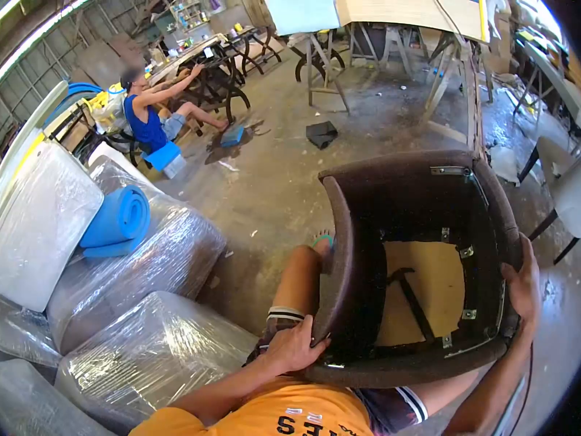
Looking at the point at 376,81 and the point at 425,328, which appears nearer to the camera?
the point at 425,328

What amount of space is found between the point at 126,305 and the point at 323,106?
1989mm

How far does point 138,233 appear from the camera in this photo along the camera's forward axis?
0.823m

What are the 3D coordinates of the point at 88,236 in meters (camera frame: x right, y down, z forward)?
(-0.907, 0.089, 0.700)

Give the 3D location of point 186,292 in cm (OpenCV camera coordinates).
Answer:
(-55.3, 40.5, 106.0)

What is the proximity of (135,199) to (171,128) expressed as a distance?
104.1 cm

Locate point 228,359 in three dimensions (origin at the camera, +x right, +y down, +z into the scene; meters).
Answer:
(-0.175, 0.426, 0.555)

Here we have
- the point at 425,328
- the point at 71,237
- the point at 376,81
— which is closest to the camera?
the point at 425,328

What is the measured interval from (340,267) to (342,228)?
8.9cm

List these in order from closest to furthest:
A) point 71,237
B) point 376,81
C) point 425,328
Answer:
1. point 425,328
2. point 71,237
3. point 376,81

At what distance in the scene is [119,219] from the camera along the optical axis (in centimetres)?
74.6

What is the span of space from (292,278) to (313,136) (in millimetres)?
1271

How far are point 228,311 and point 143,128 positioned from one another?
153.6 cm

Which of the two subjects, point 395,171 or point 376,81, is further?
point 376,81

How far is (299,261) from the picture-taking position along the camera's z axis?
0.637m

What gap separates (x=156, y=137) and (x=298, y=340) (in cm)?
182.5

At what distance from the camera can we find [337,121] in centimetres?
161.6

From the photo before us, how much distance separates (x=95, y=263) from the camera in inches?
27.31

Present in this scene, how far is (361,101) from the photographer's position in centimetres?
169.9

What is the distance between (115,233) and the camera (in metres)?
0.744

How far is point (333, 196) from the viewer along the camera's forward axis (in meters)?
0.557

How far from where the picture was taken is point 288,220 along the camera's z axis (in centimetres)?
126.8
